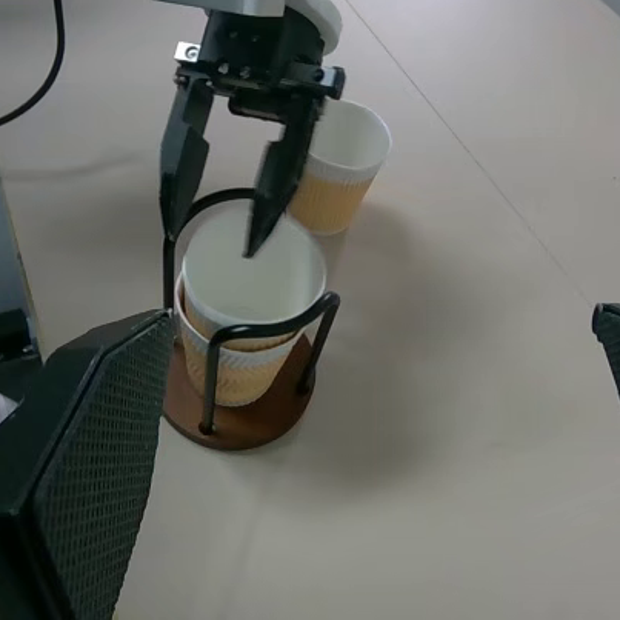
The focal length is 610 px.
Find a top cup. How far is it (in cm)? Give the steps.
Position in the image: (291, 280)
Edges: (184, 277), (319, 248)
Span in pixels = √((319 - 184)² + (277 - 248)²) = 138 px
True span ≈ 6.6 cm
Distance from the camera = focal length × true span / span in pixels = 610 × 6.6 / 138 = 29.2 cm
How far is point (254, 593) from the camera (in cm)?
31.4
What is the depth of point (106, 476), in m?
0.074
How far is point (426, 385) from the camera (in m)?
0.406
